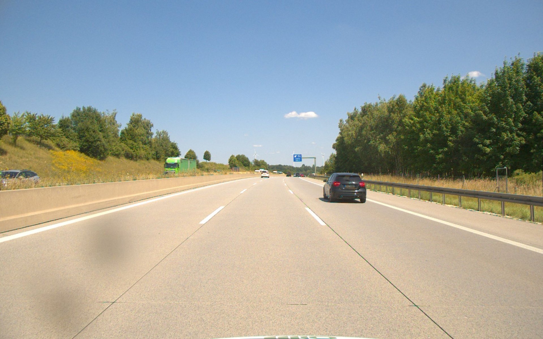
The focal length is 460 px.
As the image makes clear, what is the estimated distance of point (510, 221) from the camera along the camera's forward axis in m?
14.4

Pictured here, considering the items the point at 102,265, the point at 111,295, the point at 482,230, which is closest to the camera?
the point at 111,295

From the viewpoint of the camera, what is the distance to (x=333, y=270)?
278 inches

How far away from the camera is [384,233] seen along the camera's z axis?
11.4 meters

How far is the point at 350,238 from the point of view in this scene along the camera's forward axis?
10.3 meters

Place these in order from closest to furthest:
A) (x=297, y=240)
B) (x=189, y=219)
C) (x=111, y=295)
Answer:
(x=111, y=295) → (x=297, y=240) → (x=189, y=219)

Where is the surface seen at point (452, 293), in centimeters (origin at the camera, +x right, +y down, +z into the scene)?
(227, 155, 586)

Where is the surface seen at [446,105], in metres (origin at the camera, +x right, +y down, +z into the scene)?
(18.25, -6.24, 49.01)

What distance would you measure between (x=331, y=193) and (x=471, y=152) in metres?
26.0

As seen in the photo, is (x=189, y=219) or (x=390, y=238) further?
(x=189, y=219)

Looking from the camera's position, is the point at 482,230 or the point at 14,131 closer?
the point at 482,230

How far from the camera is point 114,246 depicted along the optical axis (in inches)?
356

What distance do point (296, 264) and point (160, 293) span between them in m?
2.55

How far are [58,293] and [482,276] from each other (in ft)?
19.3

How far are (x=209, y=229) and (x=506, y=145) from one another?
38715mm

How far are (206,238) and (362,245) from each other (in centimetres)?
339

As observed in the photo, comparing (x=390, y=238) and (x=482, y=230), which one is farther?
(x=482, y=230)

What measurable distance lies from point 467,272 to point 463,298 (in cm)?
155

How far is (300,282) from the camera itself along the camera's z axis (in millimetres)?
6246

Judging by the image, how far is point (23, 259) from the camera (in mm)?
7606

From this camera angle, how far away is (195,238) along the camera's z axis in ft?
33.2

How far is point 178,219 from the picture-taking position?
13.9 meters

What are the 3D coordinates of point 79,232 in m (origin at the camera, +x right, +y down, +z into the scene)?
(-4.66, 1.48, 10.82)
